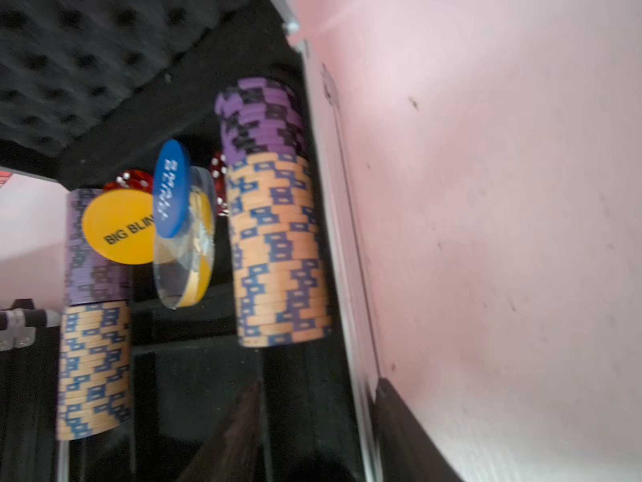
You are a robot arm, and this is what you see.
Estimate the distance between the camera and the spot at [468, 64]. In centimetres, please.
Estimated at 11.8 centimeters.

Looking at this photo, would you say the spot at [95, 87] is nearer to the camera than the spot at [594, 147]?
No

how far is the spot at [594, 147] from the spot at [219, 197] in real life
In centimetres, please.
Just about 15.6 centimeters.

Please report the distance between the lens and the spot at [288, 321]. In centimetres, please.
I'd estimate 9.9 centimeters.

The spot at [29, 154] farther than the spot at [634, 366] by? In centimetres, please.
About 8.1 centimeters further away.

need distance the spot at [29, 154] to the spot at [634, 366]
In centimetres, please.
Looks like 30.9 centimeters.

